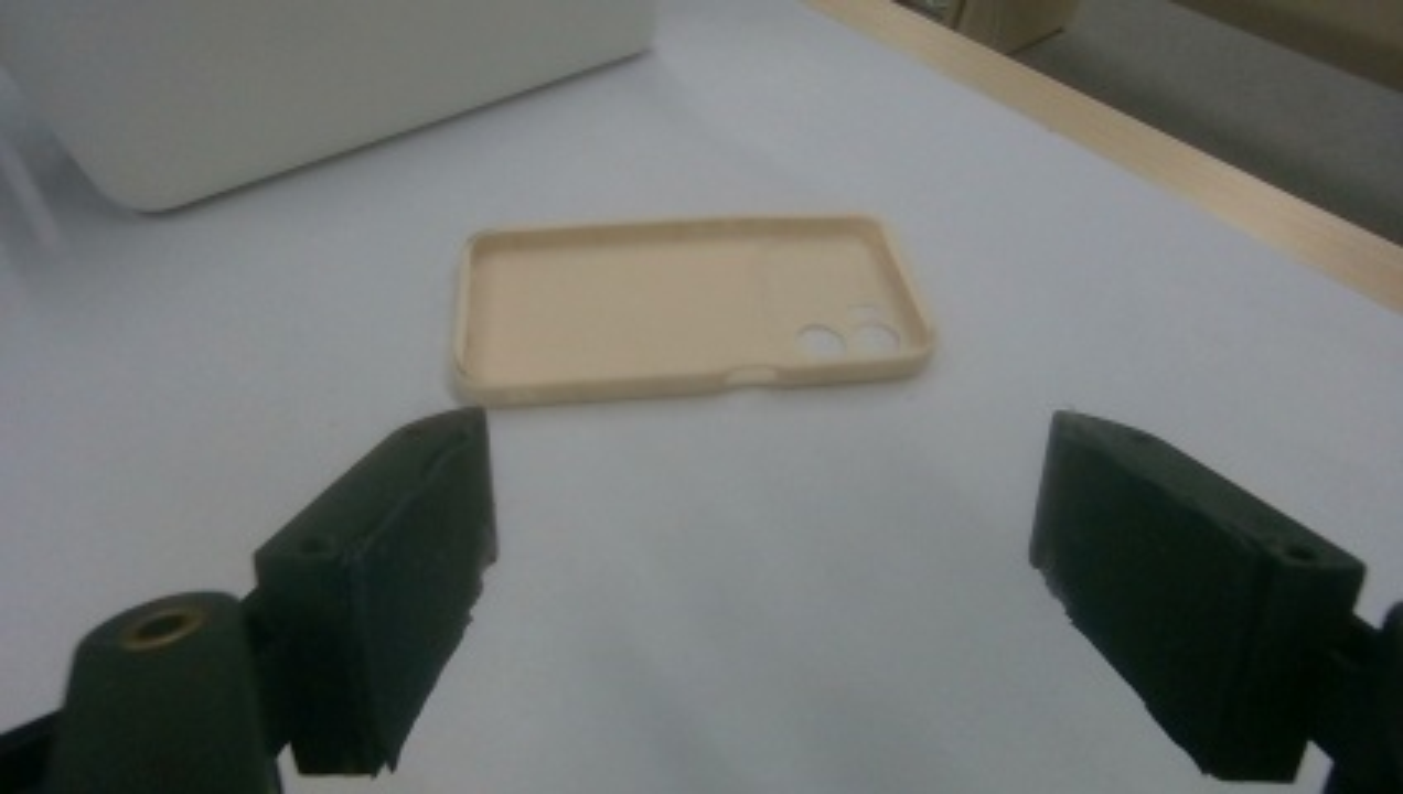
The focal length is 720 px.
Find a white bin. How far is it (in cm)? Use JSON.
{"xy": [296, 84], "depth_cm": 28.0}
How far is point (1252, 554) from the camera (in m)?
0.064
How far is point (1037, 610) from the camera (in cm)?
20.4
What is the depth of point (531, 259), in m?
0.280
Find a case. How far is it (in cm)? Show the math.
Location: (676, 306)
Edges: (455, 321), (911, 294)
Span in pixels = √((911 - 455)² + (321 - 294)²) = 457 px
Physical span ≈ 16.9 cm
Distance from the camera = focal length · physical span / span in pixels = 720 · 16.9 / 457 = 26.6 cm
